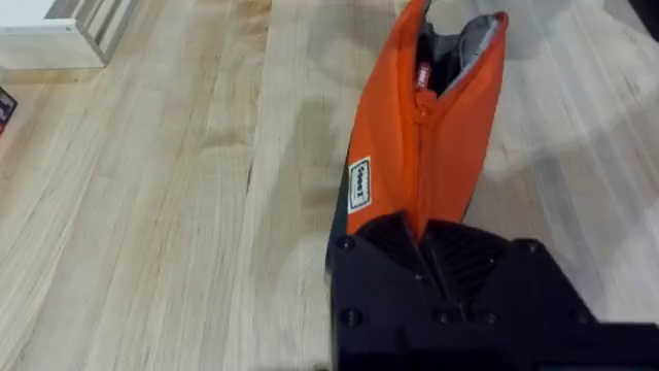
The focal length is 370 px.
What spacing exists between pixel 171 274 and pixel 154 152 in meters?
0.12

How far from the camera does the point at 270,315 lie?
25.4cm

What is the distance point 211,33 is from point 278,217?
23.9 cm

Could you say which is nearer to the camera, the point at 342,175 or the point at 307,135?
the point at 342,175

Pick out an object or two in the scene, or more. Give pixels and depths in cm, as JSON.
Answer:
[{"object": "bag", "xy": [453, 114], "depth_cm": 21.8}, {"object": "white box", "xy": [51, 32], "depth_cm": 35.3}]

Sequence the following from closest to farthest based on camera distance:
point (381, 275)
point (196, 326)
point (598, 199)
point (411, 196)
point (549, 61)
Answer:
point (381, 275) < point (411, 196) < point (196, 326) < point (598, 199) < point (549, 61)

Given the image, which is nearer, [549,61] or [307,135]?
[307,135]

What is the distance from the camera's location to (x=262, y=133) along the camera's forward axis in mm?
333

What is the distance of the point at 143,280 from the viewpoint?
0.27m

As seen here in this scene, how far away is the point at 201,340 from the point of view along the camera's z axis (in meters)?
0.25

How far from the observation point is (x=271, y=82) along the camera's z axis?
0.36 metres

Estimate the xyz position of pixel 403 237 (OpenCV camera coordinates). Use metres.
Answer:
(0.031, 0.019, 0.151)

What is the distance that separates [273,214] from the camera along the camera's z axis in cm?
29.2

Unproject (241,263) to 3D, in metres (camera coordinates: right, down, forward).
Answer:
(-0.062, 0.054, 0.274)

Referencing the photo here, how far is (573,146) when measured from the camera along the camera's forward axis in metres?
0.31

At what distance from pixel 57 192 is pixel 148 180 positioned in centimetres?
7.8

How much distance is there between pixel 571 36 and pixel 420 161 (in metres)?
0.29

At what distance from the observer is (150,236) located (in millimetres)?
290
